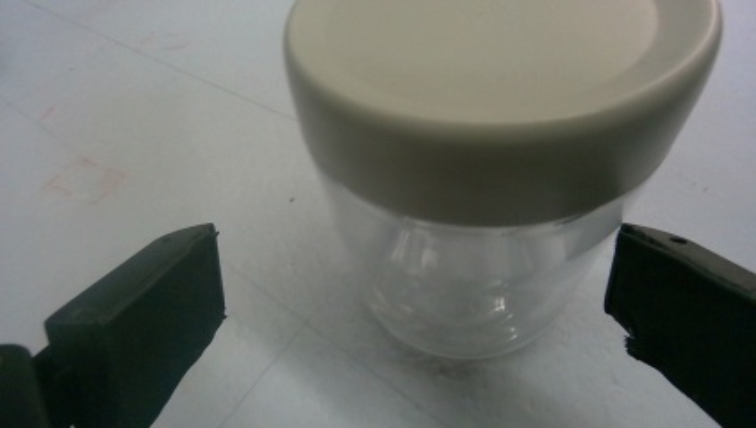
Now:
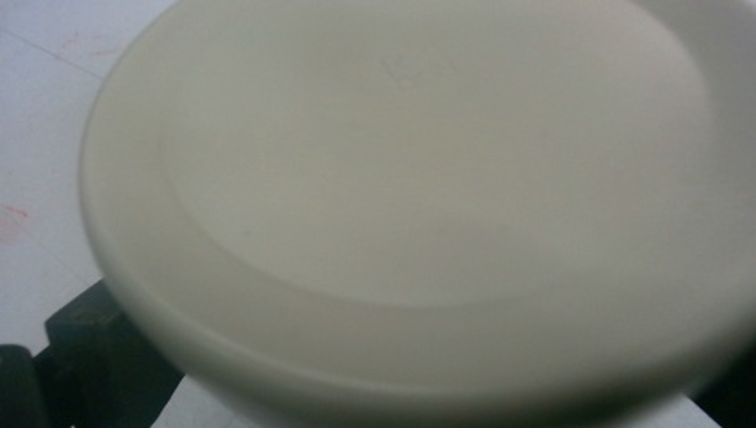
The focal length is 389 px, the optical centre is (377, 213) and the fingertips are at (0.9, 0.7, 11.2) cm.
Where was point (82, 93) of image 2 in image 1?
[161, 80]
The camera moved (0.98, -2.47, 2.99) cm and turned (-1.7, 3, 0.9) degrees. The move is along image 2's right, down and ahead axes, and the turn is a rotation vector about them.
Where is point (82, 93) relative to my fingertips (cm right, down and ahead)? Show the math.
In image 1: (161, 80)
Lens distortion: small
Without the rotation = (161, 80) rotated by (1.7, -3, -0.9) degrees = (129, 66)
Disparity in x = 129 - 82 = 47 px
Pixels from centre = 129 - 377 = -248 px
Depth = (focal length * move right - pixels from centre * move ahead) / disparity = (389 * 0.98 - (-248) * 2.99) / 47 = (381.22 - (-741.52)) / 47 = 1122.74 / 47 = 23.9 cm
Right of the camera: about -18.3 cm
Down from the camera: about -7.4 cm
From the fingertips = (right, down, depth) - fingertips = (-18.3, -7.4, 23.9) - (0.9, 0.7, 11.2) = (-19.2, -8.1, 12.7) cm
If I closed now, would that point be between the fingertips? no
